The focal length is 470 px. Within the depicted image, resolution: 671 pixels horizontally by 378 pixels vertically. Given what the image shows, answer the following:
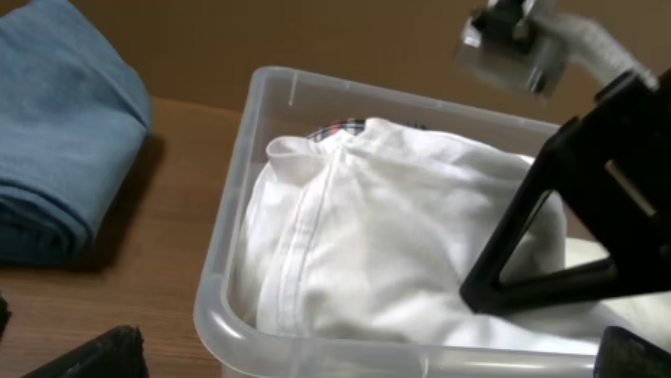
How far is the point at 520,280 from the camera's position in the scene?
18.6 cm

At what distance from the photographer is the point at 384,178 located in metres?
0.216

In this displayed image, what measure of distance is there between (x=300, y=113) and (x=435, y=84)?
0.276 meters

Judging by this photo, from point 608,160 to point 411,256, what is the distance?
3.45 inches

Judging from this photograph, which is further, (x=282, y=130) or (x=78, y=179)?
(x=282, y=130)

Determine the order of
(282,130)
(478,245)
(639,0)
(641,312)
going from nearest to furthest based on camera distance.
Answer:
(478,245)
(641,312)
(282,130)
(639,0)

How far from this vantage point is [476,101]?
0.612 meters

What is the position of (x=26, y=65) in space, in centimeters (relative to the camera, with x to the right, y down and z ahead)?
(-24.6, -9.9, 39.3)

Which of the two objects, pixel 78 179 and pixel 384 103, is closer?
pixel 78 179

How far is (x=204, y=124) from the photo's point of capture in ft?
1.828

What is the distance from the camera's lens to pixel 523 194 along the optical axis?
0.174 metres

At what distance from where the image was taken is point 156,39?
55.7 centimetres

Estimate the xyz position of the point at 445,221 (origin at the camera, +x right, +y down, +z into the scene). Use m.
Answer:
(0.050, 0.015, 0.211)

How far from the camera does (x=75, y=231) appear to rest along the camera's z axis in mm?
309

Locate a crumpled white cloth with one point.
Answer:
[358,241]

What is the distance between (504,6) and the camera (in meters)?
0.168

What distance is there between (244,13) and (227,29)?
0.093ft

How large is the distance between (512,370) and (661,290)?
0.056 m
